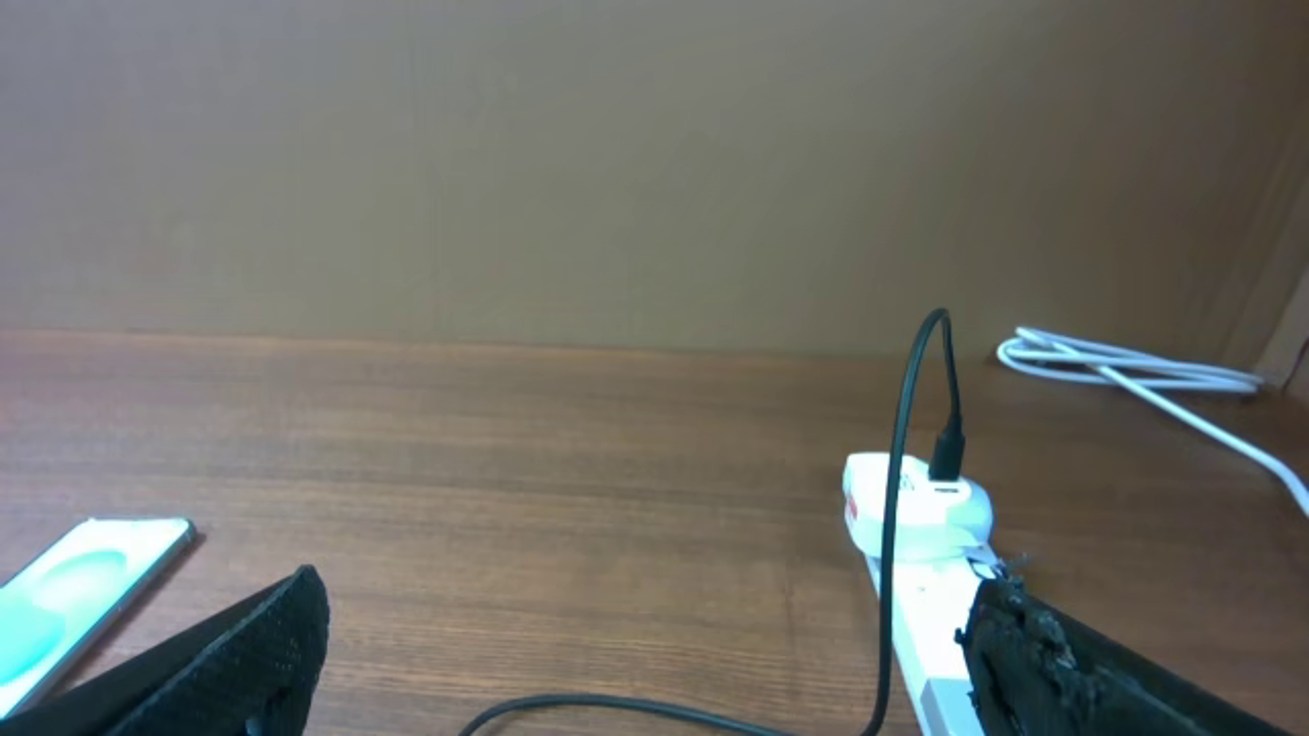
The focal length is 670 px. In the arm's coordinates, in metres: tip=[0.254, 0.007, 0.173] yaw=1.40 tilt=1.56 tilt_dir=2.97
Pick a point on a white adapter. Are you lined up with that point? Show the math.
White adapter: pixel (948, 561)
Where the gripper would land if lowered vertically: below the image
Error right in the image ~ 0.155 m
Error up in the image ~ 0.192 m
Image right, in the arm's axes = (cos(yaw), sin(yaw)) = (cos(1.40), sin(1.40)) = (0.170, 0.985)
Image up, in the arm's axes = (-sin(yaw), cos(yaw)) = (-0.985, 0.170)
Move = error right * image right + error up * image up = 0.155 * (0.170, 0.985) + 0.192 * (-0.985, 0.170) = (-0.163, 0.185) m
Goal = tip + move = (0.254, 0.007) + (-0.163, 0.185) = (0.091, 0.192) m
Length of the move = sqrt((-0.163)**2 + 0.185**2) = 0.247 m
Lined up (within 0.02 m)? 0.247 >= 0.02, so no
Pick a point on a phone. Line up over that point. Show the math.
Phone: pixel (88, 575)
Where the gripper would land if lowered vertically: below the image
Error right in the image ~ -0.289 m
Error up in the image ~ 0.190 m
Image right, in the arm's axes = (cos(yaw), sin(yaw)) = (cos(1.40), sin(1.40)) = (0.170, 0.985)
Image up, in the arm's axes = (-sin(yaw), cos(yaw)) = (-0.985, 0.170)
Move = error right * image right + error up * image up = -0.289 * (0.170, 0.985) + 0.190 * (-0.985, 0.170) = (-0.236, -0.252) m
Goal = tip + move = (0.254, 0.007) + (-0.236, -0.252) = (0.018, -0.245) m
Length of the move = sqrt((-0.236)**2 + (-0.252)**2) = 0.345 m
Lined up to begin with (within 0.02 m)? 0.345 >= 0.02, so no
